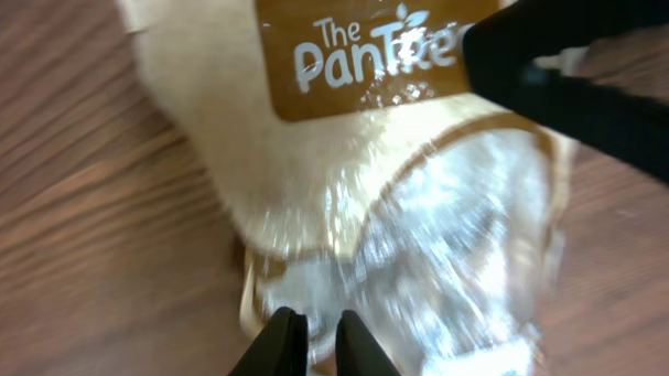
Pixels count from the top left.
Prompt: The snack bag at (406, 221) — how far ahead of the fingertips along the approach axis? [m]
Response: approx. 0.055 meters

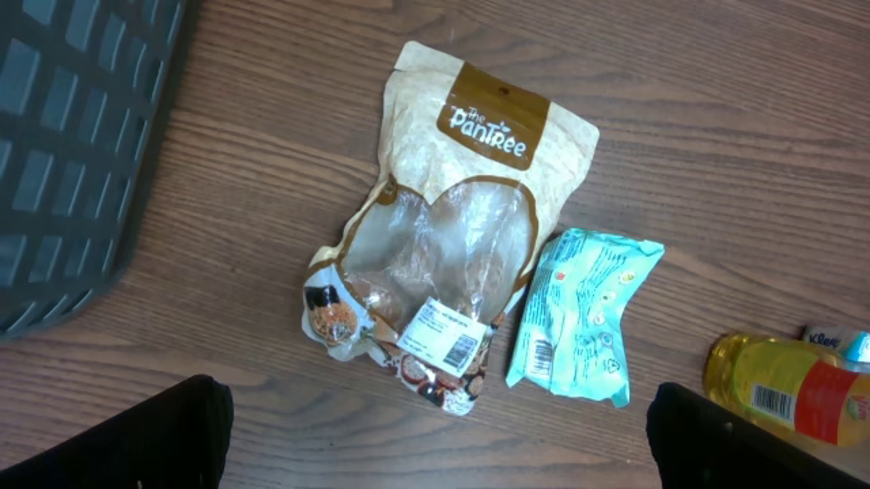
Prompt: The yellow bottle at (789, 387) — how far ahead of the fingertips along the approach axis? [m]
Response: approx. 0.132 meters

